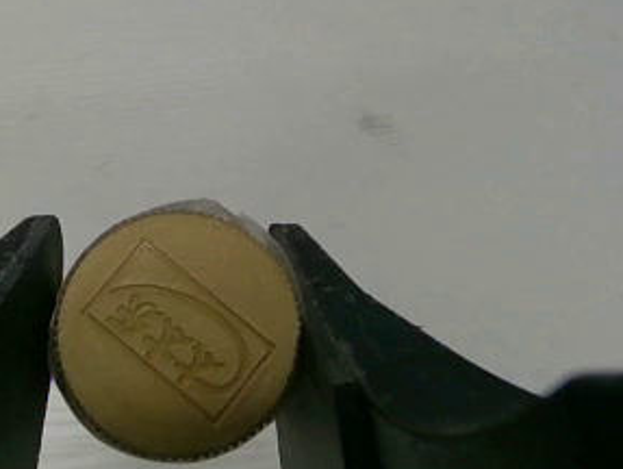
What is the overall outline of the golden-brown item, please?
Round
Would you say the brown-capped bottle located at x=174, y=344 lies more than 20 cm from where the camera is?
no
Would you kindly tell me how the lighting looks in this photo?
Rather dim and muted
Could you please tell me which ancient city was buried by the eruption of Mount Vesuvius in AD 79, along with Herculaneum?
Pompeii
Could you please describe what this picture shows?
A golden-brown cap with an embossed emblem sits between two dark gripper fingers, above a plain pale grey surface with a faint smudge.
